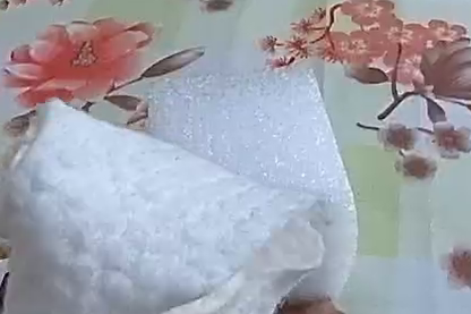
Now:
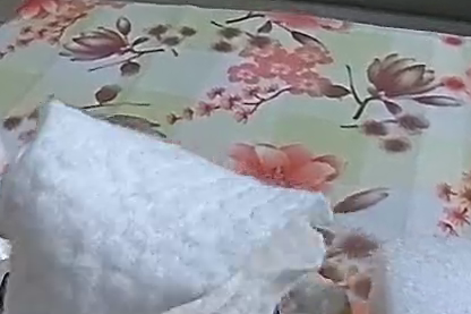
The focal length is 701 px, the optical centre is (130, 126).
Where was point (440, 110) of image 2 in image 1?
out of view
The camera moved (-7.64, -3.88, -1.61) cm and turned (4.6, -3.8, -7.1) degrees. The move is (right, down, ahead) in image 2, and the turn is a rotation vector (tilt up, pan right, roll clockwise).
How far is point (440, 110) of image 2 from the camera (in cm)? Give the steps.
Same point in image 1: out of view, so can't triangulate
Depth by eye ≈ 40.5 cm
